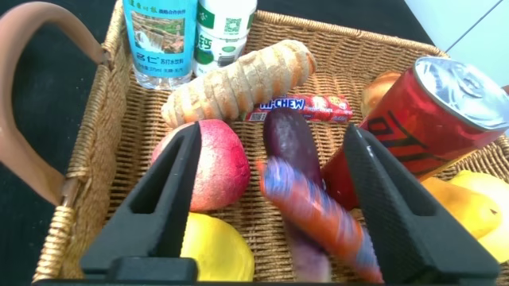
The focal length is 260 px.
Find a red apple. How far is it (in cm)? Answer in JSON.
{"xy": [211, 163], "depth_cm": 17.4}
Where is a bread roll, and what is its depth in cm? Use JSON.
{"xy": [238, 79], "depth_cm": 21.4}
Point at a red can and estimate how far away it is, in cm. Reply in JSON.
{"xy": [421, 119], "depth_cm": 14.0}
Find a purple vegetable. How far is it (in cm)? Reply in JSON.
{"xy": [290, 131], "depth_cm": 22.8}
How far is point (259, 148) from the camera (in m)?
0.268
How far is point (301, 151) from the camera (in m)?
0.222
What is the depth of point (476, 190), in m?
0.235
